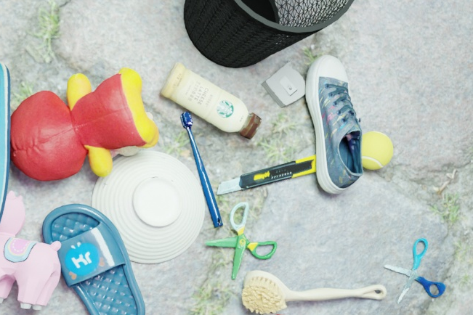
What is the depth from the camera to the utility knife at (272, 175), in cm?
109.8
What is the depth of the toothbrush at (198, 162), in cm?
105.8
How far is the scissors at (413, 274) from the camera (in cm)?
118.0
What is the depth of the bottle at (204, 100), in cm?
105.0
